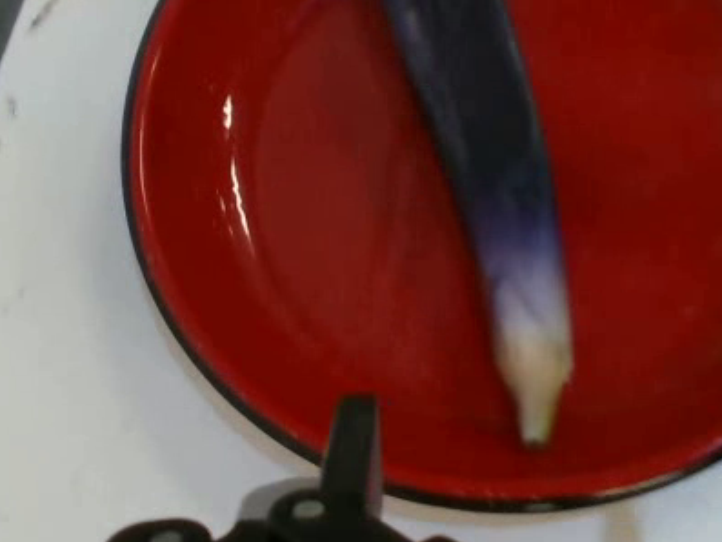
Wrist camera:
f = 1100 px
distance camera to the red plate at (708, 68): 364 mm
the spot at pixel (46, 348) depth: 381 mm
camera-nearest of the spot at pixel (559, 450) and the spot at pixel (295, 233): the spot at pixel (559, 450)
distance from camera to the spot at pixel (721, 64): 363 mm
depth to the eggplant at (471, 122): 337 mm
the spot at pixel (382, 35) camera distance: 390 mm
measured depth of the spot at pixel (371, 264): 366 mm
